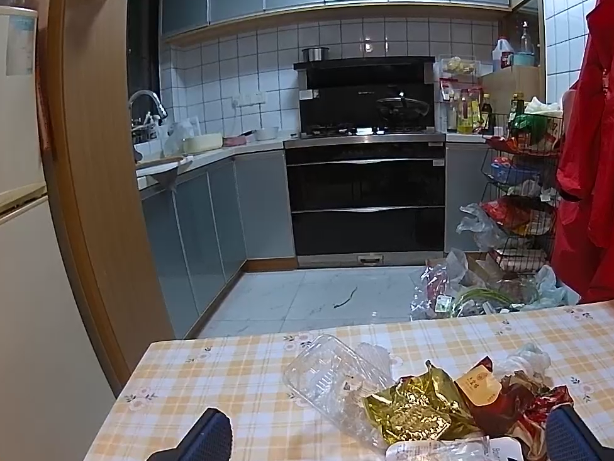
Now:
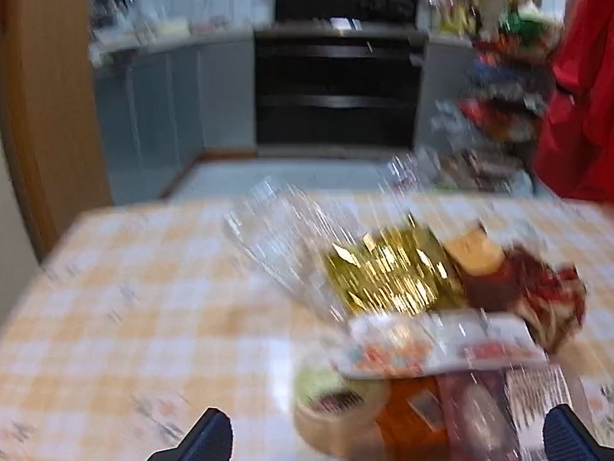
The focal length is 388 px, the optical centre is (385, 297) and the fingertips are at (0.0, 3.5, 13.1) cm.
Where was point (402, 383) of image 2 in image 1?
out of view
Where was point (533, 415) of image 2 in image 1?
out of view
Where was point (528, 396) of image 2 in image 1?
out of view
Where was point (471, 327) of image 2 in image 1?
[475, 449]
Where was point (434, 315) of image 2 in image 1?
[447, 442]
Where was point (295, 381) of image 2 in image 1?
out of view
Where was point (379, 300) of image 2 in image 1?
[406, 431]
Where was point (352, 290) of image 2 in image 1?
[386, 424]
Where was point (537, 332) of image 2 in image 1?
[529, 448]
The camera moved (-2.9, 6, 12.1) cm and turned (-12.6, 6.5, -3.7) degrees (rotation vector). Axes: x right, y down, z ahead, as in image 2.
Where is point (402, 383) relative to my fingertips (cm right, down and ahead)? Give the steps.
Match in image 1: out of view, so can't triangulate
Estimated depth ≈ 34.0 cm
Right of the camera = (x − centre x) × depth / focal length = (402 − 385) × 34.0 / 388 = 1.5 cm
Down from the camera = (y − centre y) × depth / focal length = (383 − 297) × 34.0 / 388 = 7.5 cm
From the fingertips = (right, down, depth) − fingertips = (1.5, 7.5, 34.0) − (0.0, 3.5, 13.1) = (1.5, 4.0, 20.9) cm
Would the fingertips close on that exact spot? no
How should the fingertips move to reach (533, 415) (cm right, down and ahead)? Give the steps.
Match in image 1: out of view, so can't triangulate
Estimated depth ≈ 26.6 cm
Right of the camera ≈ 11.1 cm
Down from the camera ≈ 8.8 cm
From the fingertips = (right, down, depth) − fingertips = (11.1, 8.8, 26.6) − (0.0, 3.5, 13.1) = (11.1, 5.3, 13.5) cm
Would the fingertips close on that exact spot? no
